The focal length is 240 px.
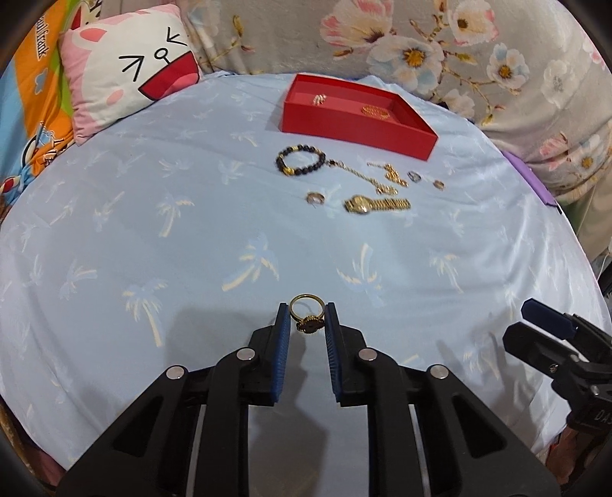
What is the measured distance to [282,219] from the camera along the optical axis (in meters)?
0.20

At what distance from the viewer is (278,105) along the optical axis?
388 millimetres

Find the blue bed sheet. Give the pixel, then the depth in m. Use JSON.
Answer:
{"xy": [153, 237], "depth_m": 0.173}

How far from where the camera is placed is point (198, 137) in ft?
0.93

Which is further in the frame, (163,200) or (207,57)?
(207,57)

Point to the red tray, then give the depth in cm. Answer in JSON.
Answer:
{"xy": [356, 126], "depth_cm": 30.0}

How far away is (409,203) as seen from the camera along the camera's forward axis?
0.24 metres

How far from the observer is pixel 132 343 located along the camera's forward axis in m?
0.12

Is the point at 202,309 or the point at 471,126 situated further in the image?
the point at 471,126

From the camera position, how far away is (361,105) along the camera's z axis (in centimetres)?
45.4

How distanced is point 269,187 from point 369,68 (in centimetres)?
56.1

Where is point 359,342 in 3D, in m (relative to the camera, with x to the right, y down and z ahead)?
(0.021, 0.038, 0.088)

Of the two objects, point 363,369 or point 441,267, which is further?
point 441,267

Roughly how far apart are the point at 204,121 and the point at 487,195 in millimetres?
494

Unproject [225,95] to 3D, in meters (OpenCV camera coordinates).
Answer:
(-0.167, -0.317, 0.394)

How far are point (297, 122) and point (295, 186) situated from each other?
5.26 inches

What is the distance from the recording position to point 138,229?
17.5cm

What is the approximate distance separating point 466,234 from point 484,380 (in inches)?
6.69

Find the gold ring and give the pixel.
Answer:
(307, 316)

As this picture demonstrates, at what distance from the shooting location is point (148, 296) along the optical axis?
14.1 centimetres
